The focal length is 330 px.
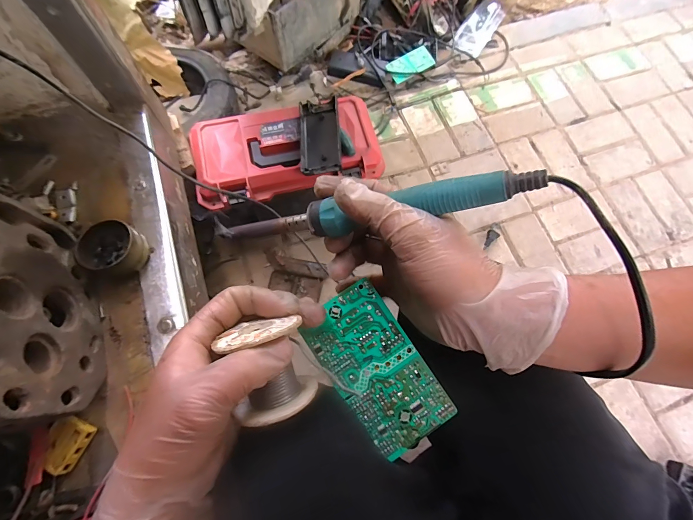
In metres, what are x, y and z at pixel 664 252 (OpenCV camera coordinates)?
(0.754, -0.018, 0.787)

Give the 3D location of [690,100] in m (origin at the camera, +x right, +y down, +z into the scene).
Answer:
(0.947, -0.436, 0.921)

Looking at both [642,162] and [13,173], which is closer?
[13,173]

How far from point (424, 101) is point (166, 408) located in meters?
0.947

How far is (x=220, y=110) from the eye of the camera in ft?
2.567

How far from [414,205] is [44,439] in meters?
0.430

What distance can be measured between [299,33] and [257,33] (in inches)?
4.09

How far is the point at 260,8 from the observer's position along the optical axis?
0.516 meters

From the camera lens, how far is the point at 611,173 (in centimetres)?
85.8

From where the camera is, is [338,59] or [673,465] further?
[338,59]

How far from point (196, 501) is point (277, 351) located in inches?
3.95

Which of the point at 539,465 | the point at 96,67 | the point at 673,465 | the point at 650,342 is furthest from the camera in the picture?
the point at 673,465

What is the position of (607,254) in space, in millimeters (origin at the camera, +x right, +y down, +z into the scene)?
(601, -11, 766)

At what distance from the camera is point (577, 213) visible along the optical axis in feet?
2.614

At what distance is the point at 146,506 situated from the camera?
0.565 ft

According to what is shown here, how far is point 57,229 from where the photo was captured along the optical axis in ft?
1.222

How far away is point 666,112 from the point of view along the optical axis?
90.0 cm

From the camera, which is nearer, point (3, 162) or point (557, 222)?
point (3, 162)

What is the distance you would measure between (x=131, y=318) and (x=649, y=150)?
120.4 centimetres

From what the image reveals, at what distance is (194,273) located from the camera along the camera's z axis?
1.587ft

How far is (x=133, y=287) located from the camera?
0.407 m

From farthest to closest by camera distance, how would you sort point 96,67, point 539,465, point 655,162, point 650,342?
point 655,162
point 96,67
point 539,465
point 650,342

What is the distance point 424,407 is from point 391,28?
1085mm
